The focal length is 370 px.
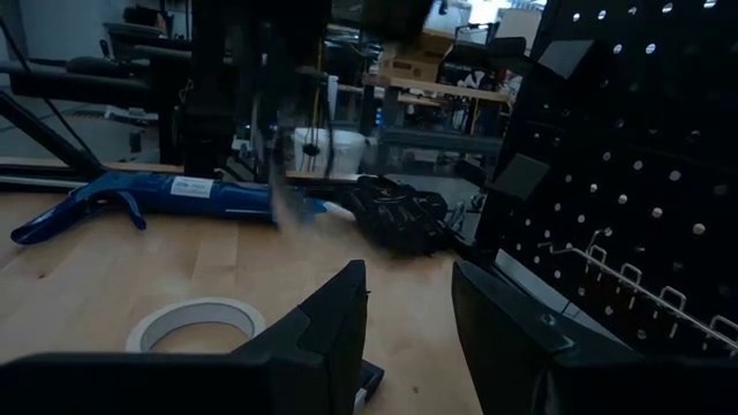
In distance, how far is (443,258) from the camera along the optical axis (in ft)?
1.702

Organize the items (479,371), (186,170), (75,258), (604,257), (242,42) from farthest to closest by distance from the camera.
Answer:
1. (186,170)
2. (75,258)
3. (604,257)
4. (242,42)
5. (479,371)

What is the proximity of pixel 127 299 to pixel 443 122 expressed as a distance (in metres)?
2.651

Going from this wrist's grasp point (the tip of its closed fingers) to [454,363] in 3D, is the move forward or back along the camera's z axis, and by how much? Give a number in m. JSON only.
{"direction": "forward", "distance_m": 0.215}

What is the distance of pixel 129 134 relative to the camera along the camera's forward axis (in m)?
3.277

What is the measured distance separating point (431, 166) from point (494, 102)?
56.4 cm

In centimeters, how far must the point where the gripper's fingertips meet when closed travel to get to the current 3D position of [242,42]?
17.6

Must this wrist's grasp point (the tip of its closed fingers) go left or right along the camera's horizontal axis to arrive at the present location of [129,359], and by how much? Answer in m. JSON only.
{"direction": "left", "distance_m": 0.034}

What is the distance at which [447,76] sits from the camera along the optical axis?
224.1 cm

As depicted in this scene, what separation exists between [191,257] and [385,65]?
1939 millimetres

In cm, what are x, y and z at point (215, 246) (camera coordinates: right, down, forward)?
(-19.4, 4.6, 46.2)

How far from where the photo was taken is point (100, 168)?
55.8 centimetres

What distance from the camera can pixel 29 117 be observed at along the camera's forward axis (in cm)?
50.3

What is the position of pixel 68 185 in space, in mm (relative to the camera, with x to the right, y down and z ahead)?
(-441, -35, 537)

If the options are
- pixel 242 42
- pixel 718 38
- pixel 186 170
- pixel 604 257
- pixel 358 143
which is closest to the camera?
pixel 242 42

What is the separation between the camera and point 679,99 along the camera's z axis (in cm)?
29.5

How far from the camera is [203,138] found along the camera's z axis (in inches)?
23.38

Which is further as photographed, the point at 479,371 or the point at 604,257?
the point at 604,257

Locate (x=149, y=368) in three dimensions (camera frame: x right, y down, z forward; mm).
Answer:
(-21, 15, 35)

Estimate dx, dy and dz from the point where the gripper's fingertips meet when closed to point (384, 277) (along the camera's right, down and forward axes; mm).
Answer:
(5, 63, 339)

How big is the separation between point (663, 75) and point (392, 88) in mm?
1938

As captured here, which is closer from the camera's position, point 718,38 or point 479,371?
point 479,371

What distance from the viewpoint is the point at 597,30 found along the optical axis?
364 mm

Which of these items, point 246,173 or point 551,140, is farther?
point 246,173

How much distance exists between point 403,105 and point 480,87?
481mm

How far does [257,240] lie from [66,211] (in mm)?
226

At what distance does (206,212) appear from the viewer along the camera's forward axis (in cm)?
52.4
